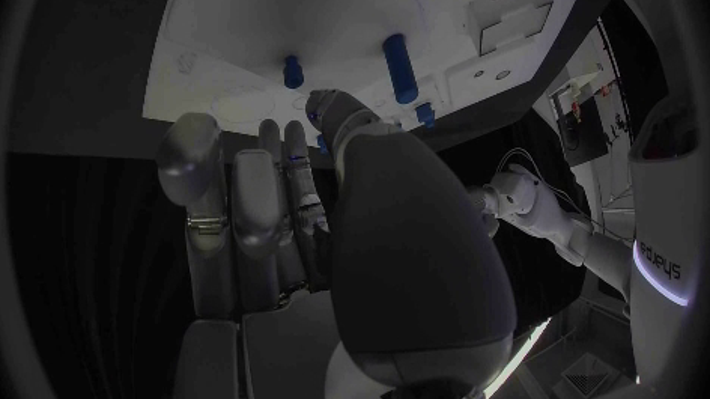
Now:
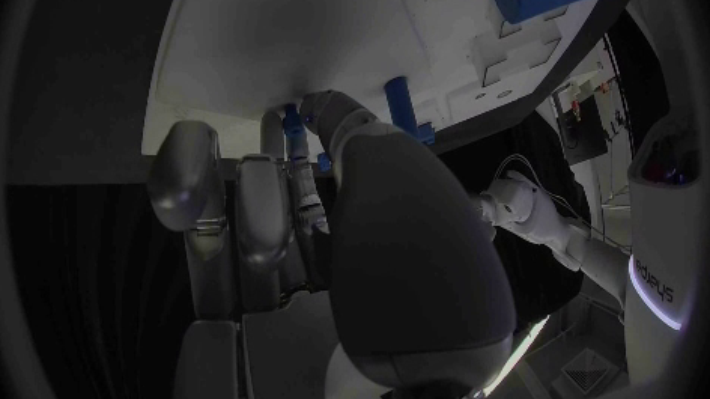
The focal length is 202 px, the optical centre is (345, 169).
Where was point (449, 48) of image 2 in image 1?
[445, 14]
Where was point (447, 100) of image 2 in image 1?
[446, 77]
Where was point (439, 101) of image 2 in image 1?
[438, 78]
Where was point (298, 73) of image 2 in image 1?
[301, 19]
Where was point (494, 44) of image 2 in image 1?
[487, 5]
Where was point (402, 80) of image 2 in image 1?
[400, 39]
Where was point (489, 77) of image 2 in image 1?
[485, 44]
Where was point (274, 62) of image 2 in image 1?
[279, 4]
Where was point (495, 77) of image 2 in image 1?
[491, 45]
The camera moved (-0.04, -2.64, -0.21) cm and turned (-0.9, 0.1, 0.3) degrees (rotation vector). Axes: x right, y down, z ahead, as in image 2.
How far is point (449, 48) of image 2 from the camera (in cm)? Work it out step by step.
In image 1: (445, 14)
Lens distortion: too large to triangulate
Depth ≈ 12.7 cm
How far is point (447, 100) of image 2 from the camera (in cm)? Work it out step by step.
In image 1: (446, 77)
Lens distortion: too large to triangulate
Depth ≈ 20.9 cm
